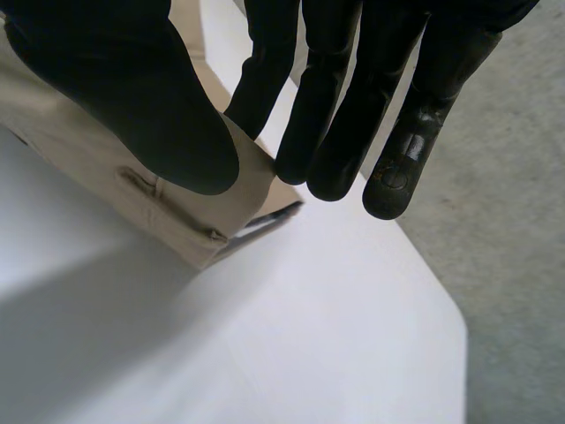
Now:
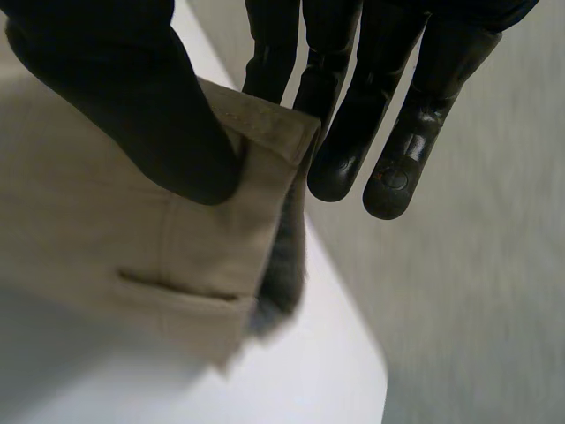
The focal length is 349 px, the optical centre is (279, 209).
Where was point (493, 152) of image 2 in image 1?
[549, 113]
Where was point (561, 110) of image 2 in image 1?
out of view
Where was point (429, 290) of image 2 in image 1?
[496, 242]
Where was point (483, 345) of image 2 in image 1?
[552, 286]
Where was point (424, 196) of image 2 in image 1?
[484, 161]
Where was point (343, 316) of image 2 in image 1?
[421, 273]
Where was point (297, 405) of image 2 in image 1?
[400, 343]
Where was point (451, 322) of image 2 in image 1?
[520, 269]
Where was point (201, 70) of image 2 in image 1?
hidden
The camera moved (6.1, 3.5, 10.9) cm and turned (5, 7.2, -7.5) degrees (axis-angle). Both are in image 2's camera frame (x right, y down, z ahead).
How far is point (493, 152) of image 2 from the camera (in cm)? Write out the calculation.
Match in image 1: (549, 113)
Lens distortion: small
Without the rotation = (549, 113) rotated by (-5, -7.2, 7.5) degrees = (489, 181)
Parallax in y = 181 - 152 = 29 px
Pixels from centre = 181 - 209 = -28 px
Depth = (focal length * move down - pixels from centre * move ahead) / parallax = (349 * 3.5 - (-28) * 10.9) / 29 = (1221.5 - (-305.2)) / 29 = 1526.7 / 29 = 52.6 cm
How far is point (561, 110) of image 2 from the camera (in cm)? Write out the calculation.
Match in image 1: out of view, so can't triangulate
Depth: about 48.3 cm
